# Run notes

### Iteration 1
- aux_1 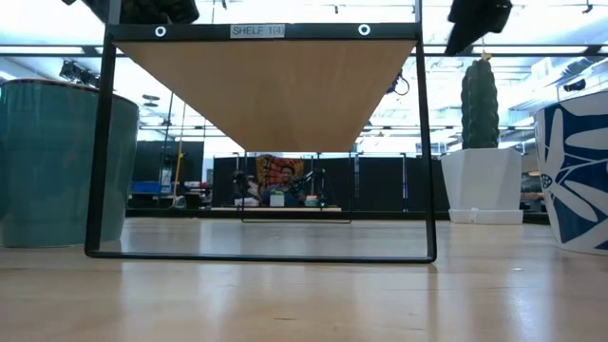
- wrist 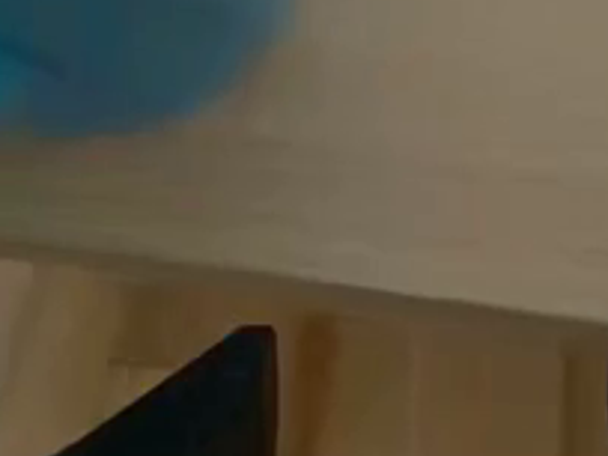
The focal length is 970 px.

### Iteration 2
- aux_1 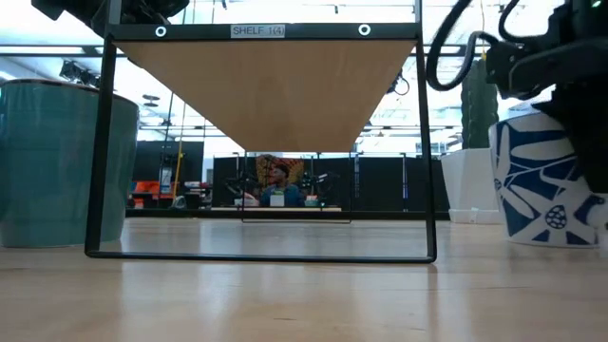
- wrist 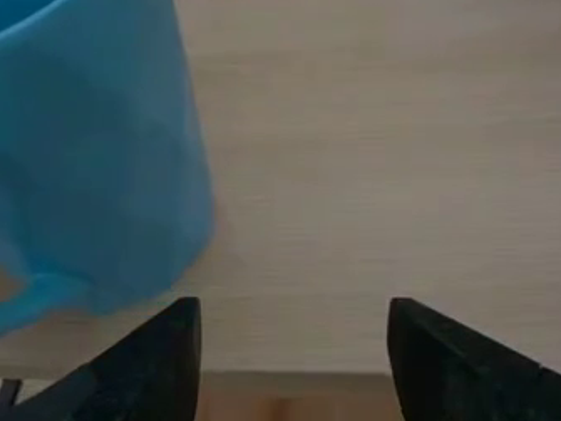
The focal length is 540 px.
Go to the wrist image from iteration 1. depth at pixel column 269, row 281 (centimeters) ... 15.6

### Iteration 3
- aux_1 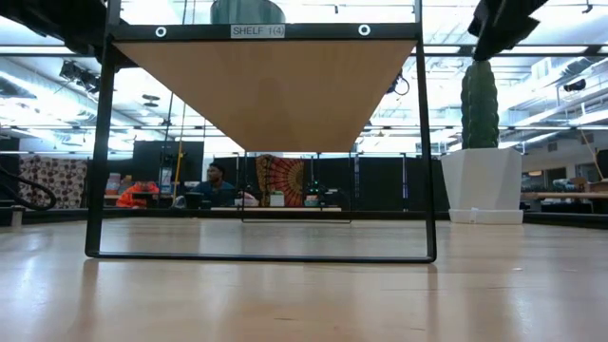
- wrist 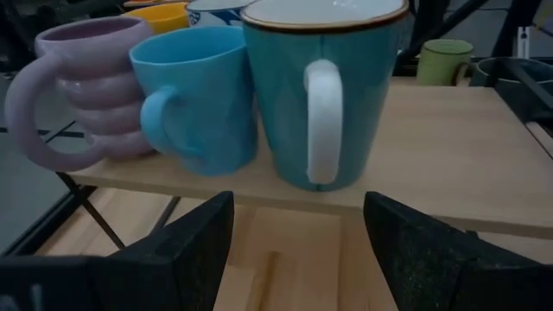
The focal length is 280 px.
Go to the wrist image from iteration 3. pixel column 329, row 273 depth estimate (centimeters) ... 31.1
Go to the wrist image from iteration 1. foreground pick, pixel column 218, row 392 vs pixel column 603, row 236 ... pixel column 218, row 392
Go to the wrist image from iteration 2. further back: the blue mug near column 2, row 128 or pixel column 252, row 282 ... pixel column 252, row 282
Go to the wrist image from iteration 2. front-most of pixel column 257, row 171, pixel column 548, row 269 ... pixel column 548, row 269
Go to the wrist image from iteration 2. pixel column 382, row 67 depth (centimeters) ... 22.5
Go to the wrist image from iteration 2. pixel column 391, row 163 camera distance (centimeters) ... 19.2
